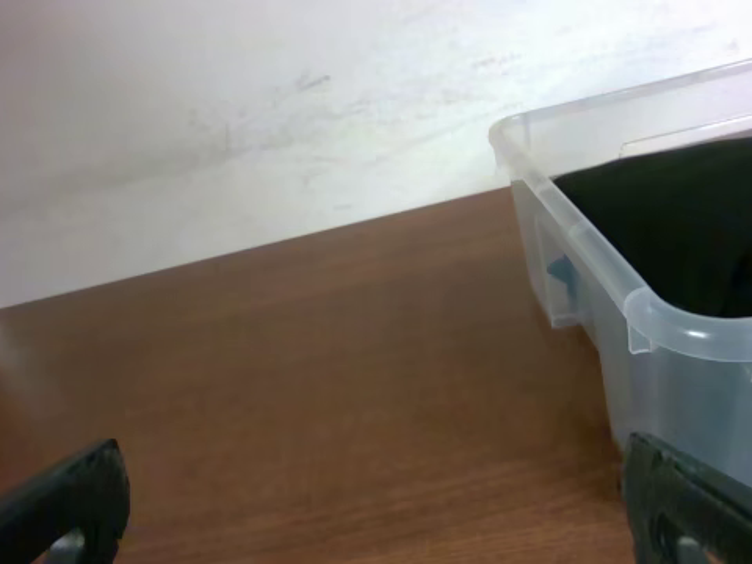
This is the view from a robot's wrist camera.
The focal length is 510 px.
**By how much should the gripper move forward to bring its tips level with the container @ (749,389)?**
About 2.6 inches

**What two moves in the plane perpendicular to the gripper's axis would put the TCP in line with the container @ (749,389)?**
4.9 inches right / 1.3 inches down

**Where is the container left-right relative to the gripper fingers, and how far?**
4.9 inches right

